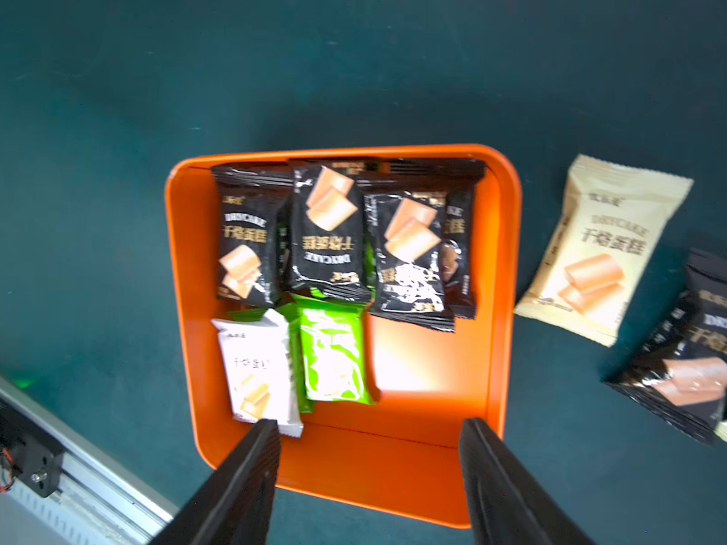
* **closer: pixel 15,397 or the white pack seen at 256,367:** the white pack seen at 256,367
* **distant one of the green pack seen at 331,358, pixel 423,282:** the green pack seen at 331,358
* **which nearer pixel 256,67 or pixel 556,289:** pixel 556,289
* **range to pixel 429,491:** 194 millimetres
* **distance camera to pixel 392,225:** 172 millimetres
